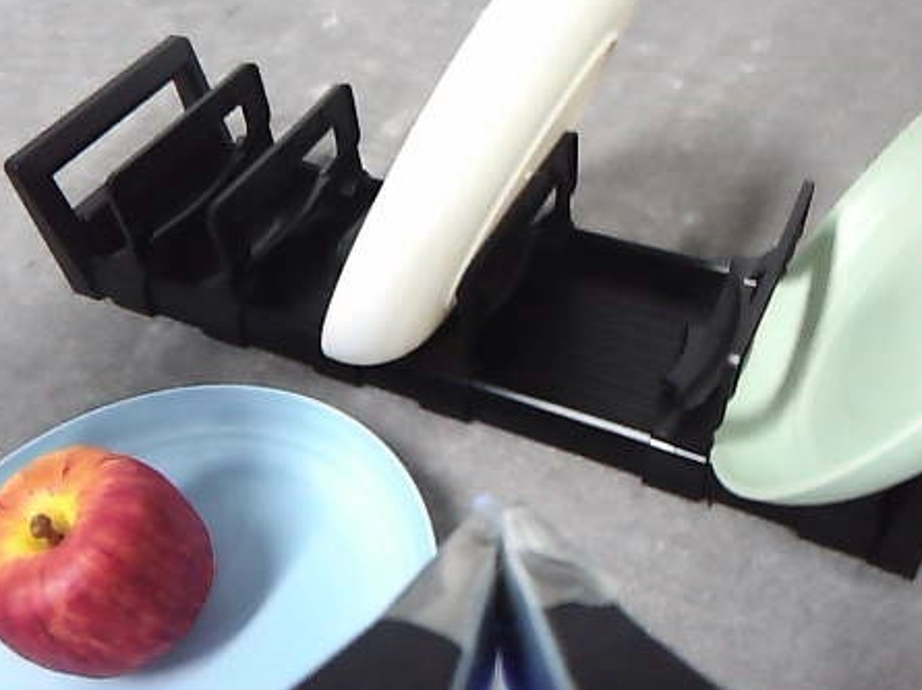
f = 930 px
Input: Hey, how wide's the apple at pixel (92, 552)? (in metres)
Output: 0.075 metres
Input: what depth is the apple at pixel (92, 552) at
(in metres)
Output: 0.282 metres
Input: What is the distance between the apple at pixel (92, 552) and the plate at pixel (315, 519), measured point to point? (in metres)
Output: 0.091 metres
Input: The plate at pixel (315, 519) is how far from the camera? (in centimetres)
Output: 35.7 centimetres
